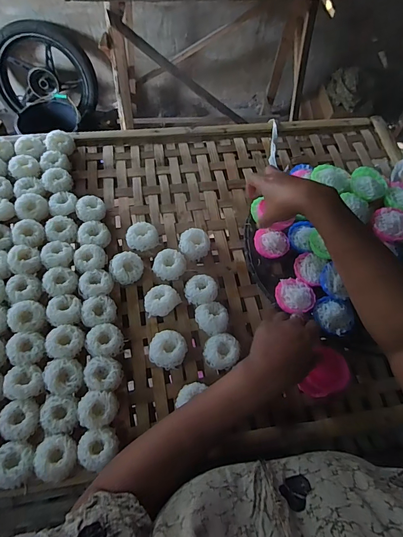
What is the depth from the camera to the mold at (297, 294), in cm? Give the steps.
Opposite edges: (275, 296), (315, 296)
Real span across the line of sight ≈ 6.5 cm
Span in the image = 315 - 275 = 40 px
Focal length ≈ 340 px
Depth = focal length · real span / span in the image = 340 · 6.5 / 40 = 55.2 cm
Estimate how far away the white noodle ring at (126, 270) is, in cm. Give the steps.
Opposite edges: (108, 268), (144, 268)
Real span across the line of sight ≈ 5.7 cm
Span in the image = 144 - 108 = 36 px
Depth = focal length · real span / span in the image = 340 · 5.7 / 36 = 53.8 cm
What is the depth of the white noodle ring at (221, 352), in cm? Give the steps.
Opposite edges: (221, 333), (221, 371)
Real span across the line of sight ≈ 5.5 cm
Span in the image = 371 - 333 = 38 px
Depth = focal length · real span / span in the image = 340 · 5.5 / 38 = 49.2 cm
